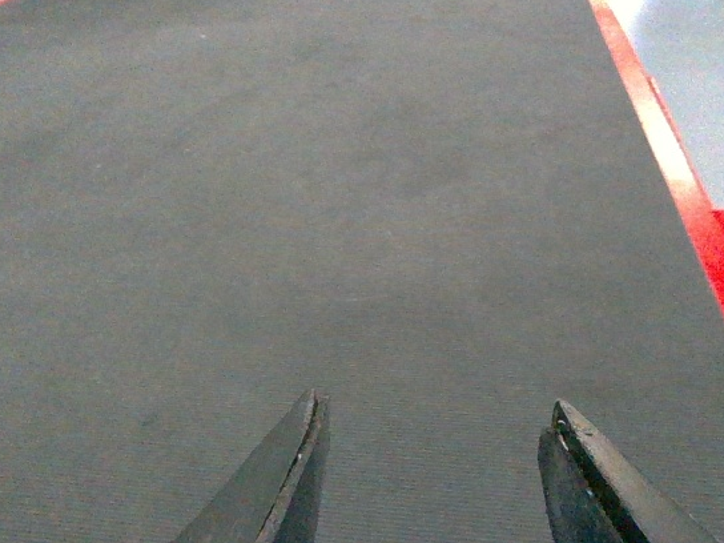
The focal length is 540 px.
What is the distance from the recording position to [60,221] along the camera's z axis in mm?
539

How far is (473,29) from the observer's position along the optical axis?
79.1 centimetres

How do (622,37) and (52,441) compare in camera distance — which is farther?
(622,37)

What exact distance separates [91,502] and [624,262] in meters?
0.388

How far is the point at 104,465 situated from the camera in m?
0.329

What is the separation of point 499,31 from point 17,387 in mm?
729

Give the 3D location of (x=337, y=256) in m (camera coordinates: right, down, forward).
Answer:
(-0.020, -0.013, 0.444)

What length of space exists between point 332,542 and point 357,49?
2.262ft

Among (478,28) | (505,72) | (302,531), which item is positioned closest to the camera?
(302,531)

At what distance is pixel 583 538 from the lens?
0.082 m

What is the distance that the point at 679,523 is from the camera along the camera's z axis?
6.8cm

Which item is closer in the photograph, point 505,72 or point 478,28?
point 505,72

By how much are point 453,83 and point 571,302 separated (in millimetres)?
393

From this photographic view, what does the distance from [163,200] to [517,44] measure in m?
0.513

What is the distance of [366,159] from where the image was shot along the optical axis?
0.557m

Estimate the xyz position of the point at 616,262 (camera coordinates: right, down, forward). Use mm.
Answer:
(193, -7, 396)

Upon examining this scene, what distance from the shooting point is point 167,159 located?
0.608 meters

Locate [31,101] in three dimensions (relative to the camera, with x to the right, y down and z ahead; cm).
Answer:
(-46.3, -23.9, 78.2)

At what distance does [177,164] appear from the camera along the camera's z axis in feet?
1.957

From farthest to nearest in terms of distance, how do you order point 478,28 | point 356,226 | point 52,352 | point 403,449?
point 478,28 → point 356,226 → point 52,352 → point 403,449

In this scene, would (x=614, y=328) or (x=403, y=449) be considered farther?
(x=614, y=328)

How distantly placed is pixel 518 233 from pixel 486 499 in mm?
228

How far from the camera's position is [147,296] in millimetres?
439
